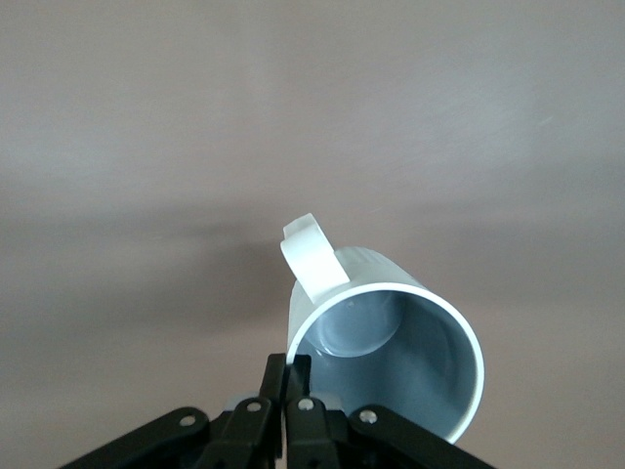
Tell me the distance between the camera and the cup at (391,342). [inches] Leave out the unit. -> 8.9
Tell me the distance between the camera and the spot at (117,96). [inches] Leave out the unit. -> 14.2
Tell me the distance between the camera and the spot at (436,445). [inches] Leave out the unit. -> 3.8
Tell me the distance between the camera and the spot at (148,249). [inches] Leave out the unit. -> 15.3
